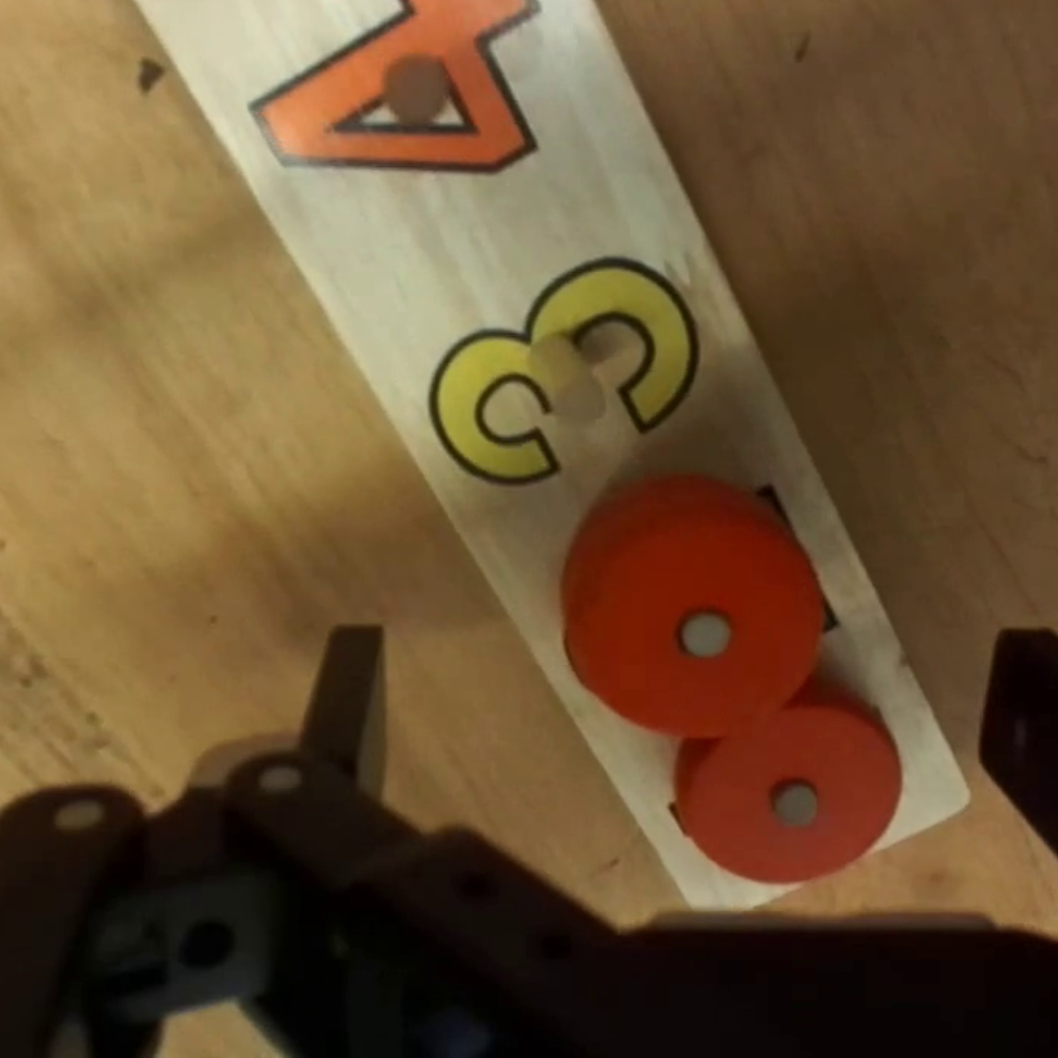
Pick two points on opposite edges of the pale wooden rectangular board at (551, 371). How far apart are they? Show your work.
Actual span ≈ 5.6 cm
Endpoints: (412, 456), (721, 269)
Apparent span = √((721 − 412)² + (456 − 269)²) = 361 px
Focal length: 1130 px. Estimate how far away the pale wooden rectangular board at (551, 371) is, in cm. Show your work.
Distance = focal length × actual span ÷ apparent span = 1130 × 5.6 ÷ 361 = 17.5 cm
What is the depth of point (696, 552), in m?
0.15
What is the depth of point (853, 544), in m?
0.19
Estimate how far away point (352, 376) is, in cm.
17.8
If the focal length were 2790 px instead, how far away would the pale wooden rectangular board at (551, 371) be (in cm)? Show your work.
Distance = focal length × actual span ÷ apparent span = 2790 × 5.6 ÷ 361 = 43.3 cm
